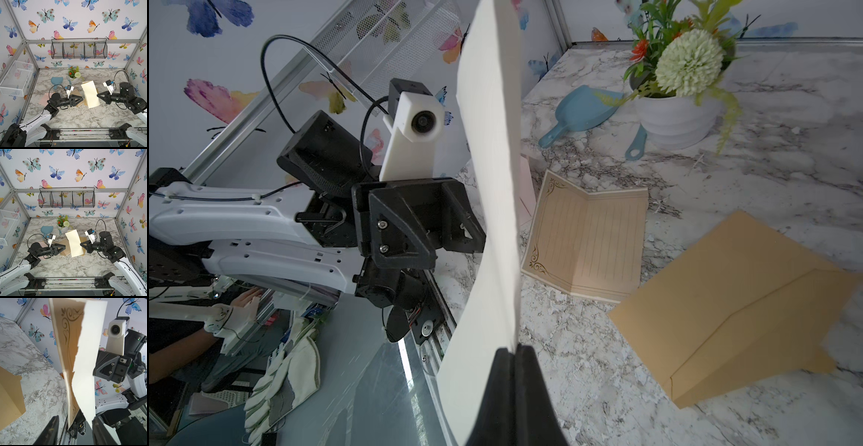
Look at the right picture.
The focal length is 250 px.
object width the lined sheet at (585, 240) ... 171 millimetres
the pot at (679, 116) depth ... 353 millimetres
